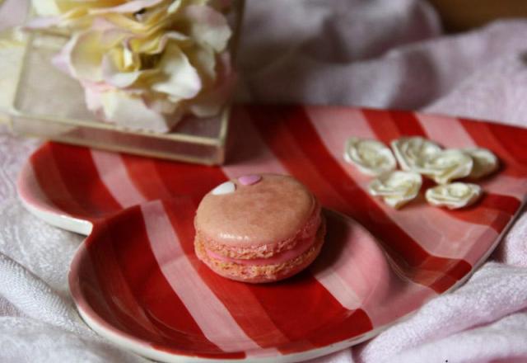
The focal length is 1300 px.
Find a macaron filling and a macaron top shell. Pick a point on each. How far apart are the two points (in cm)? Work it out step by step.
Macaron filling: at (271, 259), depth ≈ 45.4 cm
Macaron top shell: at (255, 212), depth ≈ 45.6 cm
Offset across the image ≈ 1.7 cm
Depth offset = 45.6 - 45.4 = 0.2 cm
Distance = sqrt(offset across the image^2 + depth offset^2) = sqrt(1.7^2 + 0.2^2) = 1.7 cm
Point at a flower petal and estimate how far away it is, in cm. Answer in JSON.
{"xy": [132, 112], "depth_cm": 51.7}
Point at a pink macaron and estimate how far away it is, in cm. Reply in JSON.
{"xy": [258, 228], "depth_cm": 45.0}
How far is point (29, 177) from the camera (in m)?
0.514
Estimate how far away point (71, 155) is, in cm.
53.6
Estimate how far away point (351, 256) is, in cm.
47.4
